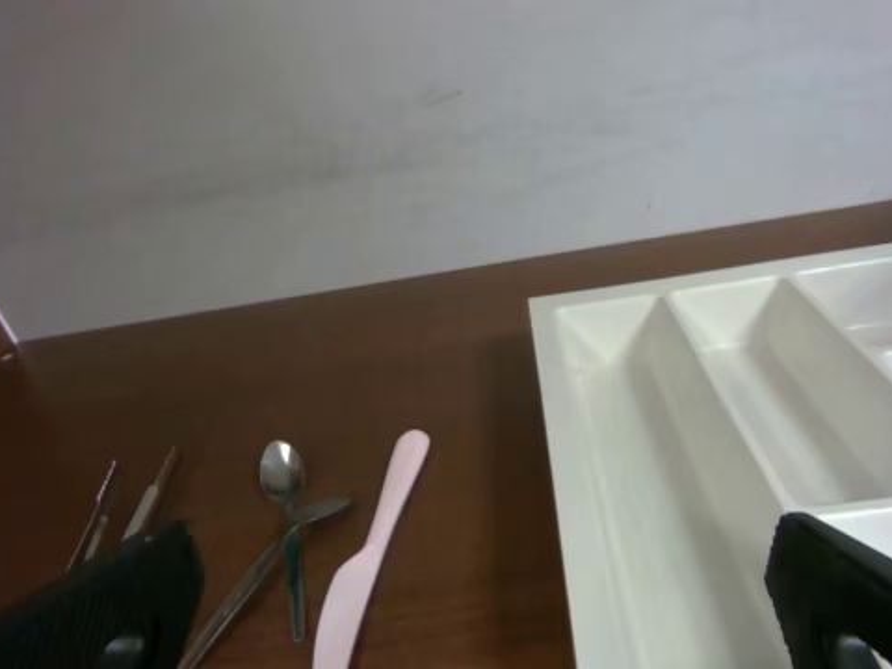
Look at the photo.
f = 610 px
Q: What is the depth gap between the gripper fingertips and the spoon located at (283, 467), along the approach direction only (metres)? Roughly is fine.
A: It's 0.22 metres.
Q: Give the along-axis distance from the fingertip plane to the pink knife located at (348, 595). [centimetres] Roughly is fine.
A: I'd say 14 centimetres.
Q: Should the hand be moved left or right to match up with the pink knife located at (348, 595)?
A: It's left for the pink knife located at (348, 595).
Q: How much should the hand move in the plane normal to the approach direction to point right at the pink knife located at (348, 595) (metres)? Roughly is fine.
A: The gripper should go 0.07 metres left and 0.18 metres down.
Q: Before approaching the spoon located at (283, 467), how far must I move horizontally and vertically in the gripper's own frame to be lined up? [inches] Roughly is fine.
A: In the tool frame, pointing the fingers straight at the spoon located at (283, 467) calls for a shift of 5 inches left and 6 inches down.
